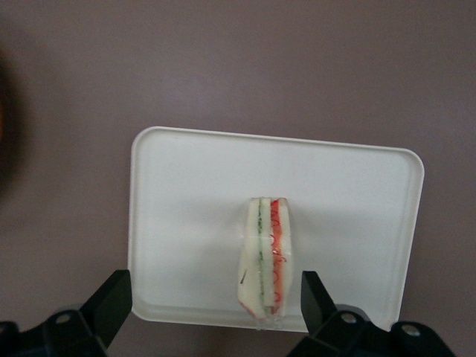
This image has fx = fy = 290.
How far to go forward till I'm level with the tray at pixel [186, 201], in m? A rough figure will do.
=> 0.22 metres
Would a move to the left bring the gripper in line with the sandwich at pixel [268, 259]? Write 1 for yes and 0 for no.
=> 0
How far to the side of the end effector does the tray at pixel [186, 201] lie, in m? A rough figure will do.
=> left 0.06 metres
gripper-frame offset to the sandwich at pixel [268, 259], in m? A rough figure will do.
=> right 0.05 metres, down 0.07 metres, forward 0.18 metres
